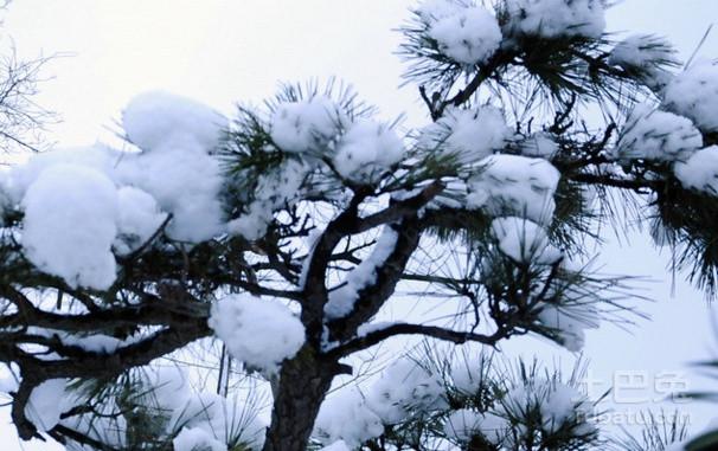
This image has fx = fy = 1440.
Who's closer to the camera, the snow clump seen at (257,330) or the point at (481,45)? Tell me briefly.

The snow clump seen at (257,330), it seems.

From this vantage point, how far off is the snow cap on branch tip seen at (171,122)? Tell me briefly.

I'd say 9.5ft.

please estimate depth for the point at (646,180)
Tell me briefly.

About 11.6ft.

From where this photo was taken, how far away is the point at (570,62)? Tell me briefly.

Maybe 12.0ft.

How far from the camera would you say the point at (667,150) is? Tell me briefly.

I'd say 10.9ft.

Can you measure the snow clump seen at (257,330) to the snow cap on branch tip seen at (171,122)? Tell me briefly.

approx 1.8ft

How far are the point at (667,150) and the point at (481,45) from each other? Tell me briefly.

About 1.7ft apart.

